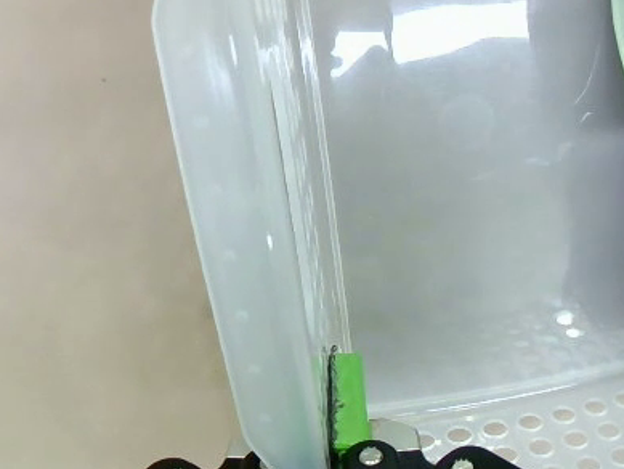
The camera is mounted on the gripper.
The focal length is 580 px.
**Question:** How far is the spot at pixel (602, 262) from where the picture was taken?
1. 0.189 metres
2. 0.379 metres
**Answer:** 1. 0.189 metres

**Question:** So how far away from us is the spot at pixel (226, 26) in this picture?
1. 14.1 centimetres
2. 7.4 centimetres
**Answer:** 2. 7.4 centimetres

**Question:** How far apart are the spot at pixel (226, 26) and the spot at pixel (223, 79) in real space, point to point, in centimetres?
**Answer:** 0.7 centimetres

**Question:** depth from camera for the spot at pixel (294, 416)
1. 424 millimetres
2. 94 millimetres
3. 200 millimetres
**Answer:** 2. 94 millimetres

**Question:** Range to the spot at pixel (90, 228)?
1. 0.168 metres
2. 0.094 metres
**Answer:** 1. 0.168 metres

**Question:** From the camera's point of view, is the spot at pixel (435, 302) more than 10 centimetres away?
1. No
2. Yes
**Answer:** 2. Yes

